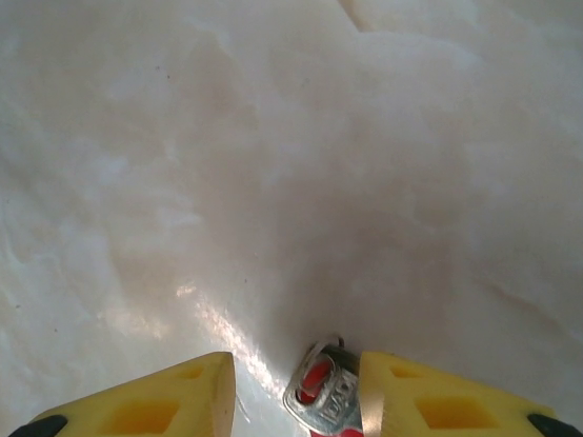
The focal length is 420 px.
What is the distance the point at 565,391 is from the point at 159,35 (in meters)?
0.155

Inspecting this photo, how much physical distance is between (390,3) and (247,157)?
59mm

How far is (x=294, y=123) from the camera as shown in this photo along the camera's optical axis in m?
0.121

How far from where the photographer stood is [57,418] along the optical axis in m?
0.066

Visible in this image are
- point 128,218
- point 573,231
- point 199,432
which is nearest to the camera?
point 199,432

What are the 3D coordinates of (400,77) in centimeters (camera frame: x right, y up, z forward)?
(3.0, 3.9, 11.5)

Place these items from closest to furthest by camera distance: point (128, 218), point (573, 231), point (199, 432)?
point (199, 432)
point (573, 231)
point (128, 218)

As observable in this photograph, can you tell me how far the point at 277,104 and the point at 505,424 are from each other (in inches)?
3.76

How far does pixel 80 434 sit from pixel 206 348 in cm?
6.8

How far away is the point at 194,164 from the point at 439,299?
82 mm

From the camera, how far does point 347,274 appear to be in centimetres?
12.0

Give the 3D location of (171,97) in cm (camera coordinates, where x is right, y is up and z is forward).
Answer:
(-3.7, 3.8, 12.8)

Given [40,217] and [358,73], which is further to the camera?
[40,217]

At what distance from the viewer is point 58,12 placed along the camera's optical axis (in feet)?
0.443

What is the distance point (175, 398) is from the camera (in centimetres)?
7.2

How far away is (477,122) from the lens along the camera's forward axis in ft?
0.364

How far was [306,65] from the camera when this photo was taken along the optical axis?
0.392 feet

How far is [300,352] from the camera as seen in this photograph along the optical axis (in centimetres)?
12.3

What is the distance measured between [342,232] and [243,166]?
3.5cm

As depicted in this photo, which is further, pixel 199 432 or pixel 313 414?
pixel 313 414

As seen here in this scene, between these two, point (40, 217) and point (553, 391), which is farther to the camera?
point (40, 217)

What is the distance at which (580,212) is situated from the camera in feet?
0.351

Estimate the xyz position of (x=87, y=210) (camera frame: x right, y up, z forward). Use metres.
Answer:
(-0.067, 0.003, 0.136)
